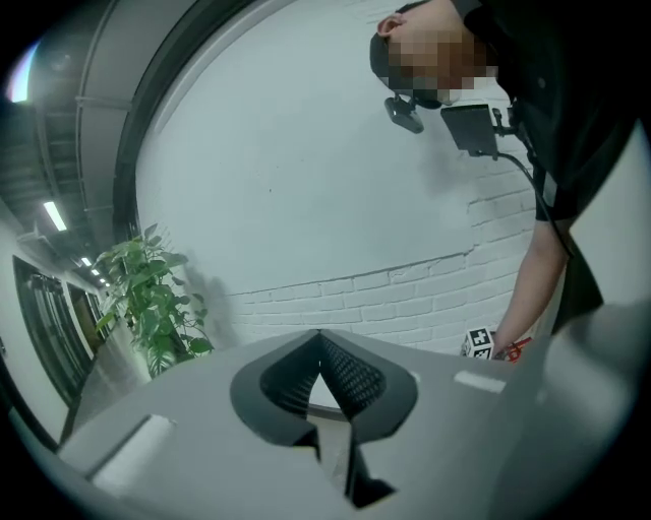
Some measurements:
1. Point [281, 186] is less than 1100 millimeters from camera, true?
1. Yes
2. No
1
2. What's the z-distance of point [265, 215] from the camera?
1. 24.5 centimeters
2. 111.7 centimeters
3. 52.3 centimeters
3
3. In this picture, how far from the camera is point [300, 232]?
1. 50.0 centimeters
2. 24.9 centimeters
1
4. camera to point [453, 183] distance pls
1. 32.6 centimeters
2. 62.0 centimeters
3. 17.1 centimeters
1
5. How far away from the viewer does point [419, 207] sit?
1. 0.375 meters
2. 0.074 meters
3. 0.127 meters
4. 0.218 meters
1
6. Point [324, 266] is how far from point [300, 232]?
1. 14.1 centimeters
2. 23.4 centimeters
1
